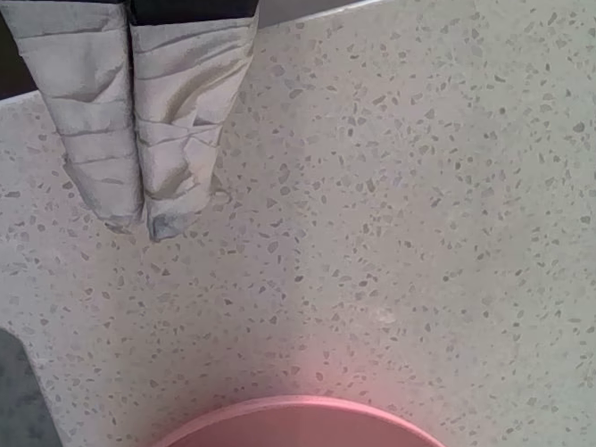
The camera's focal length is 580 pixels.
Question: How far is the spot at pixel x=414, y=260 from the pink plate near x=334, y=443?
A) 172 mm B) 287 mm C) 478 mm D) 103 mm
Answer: D

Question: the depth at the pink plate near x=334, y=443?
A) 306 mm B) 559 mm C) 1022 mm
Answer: A

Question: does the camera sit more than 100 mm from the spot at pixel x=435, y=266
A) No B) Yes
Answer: B

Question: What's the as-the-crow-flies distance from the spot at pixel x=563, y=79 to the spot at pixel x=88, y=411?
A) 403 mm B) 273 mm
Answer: B

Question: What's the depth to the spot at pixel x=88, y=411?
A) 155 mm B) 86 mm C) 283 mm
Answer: C

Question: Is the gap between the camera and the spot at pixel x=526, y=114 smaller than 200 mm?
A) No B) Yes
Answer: A

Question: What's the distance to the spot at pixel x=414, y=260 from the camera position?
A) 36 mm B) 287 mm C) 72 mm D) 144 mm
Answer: B

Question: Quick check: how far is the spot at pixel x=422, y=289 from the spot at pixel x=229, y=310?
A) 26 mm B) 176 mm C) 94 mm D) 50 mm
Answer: C

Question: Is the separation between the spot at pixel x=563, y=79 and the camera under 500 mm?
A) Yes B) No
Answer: A

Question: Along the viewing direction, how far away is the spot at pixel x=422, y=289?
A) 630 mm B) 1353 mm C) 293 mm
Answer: C

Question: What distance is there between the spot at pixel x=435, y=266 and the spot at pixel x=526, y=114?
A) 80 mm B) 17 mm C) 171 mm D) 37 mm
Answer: A

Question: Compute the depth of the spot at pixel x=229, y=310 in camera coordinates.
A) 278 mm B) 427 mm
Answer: A

